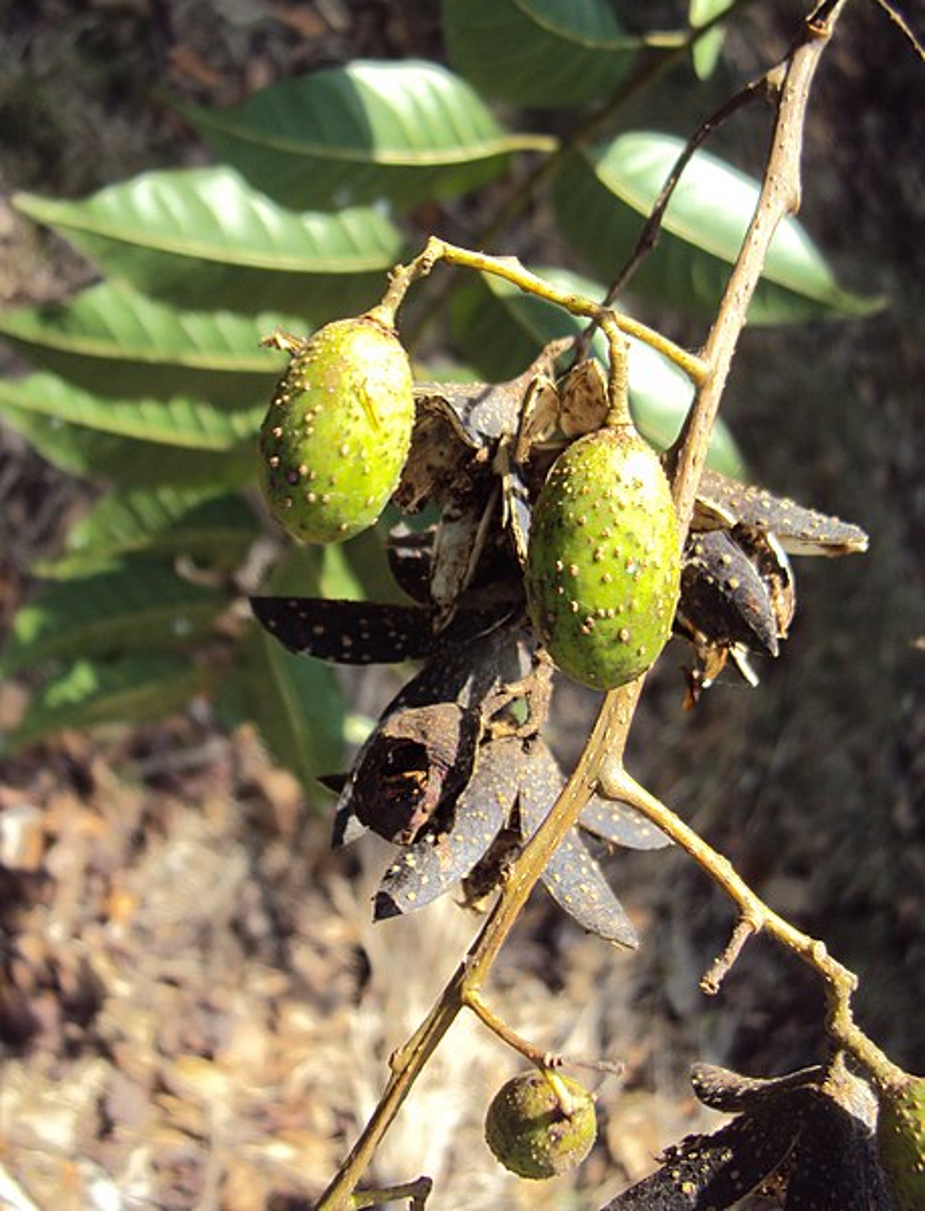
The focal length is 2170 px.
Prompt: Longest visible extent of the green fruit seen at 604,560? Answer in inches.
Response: 1.2 inches

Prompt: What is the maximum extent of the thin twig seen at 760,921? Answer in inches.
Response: 2.1 inches

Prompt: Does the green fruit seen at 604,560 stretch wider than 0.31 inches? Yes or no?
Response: Yes

